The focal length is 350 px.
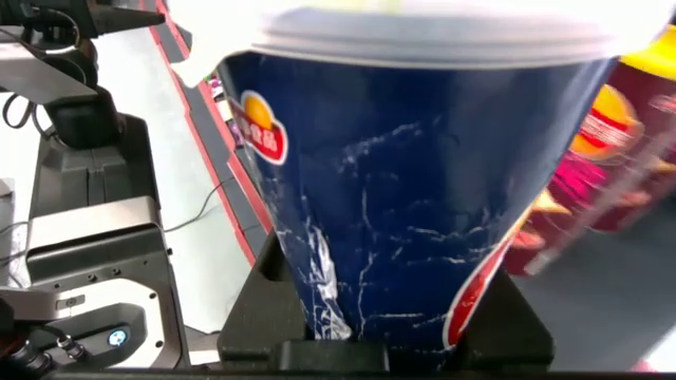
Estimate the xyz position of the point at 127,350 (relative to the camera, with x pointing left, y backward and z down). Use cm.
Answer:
(20.6, -33.9, 15.8)

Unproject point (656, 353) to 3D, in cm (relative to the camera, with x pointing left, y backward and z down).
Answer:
(-26.7, -28.5, 13.5)

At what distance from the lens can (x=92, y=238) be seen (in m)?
0.38

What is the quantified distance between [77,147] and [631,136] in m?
0.58

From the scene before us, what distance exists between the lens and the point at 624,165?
20.0 cm

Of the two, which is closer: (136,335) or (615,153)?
(615,153)

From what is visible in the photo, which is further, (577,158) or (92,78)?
(92,78)

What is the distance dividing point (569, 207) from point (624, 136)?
0.206ft

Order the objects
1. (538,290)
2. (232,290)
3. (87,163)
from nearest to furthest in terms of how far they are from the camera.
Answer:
(538,290)
(87,163)
(232,290)

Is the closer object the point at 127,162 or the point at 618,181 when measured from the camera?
the point at 618,181

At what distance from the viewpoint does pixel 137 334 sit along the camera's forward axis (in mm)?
349

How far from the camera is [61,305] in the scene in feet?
1.13

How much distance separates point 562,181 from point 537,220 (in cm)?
4.0

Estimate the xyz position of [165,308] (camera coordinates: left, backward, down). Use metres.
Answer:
(0.182, -0.366, 0.126)

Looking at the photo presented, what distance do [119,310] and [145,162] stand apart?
0.703 feet

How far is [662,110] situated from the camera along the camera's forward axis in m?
0.17

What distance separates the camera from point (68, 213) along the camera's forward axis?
0.40m

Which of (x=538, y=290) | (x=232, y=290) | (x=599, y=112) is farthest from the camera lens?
(x=232, y=290)

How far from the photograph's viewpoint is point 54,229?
0.39 m

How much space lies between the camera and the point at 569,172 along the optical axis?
0.22 metres

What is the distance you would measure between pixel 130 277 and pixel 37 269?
0.302ft

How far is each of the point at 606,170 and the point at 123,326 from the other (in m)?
0.45

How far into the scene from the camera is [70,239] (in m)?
0.38
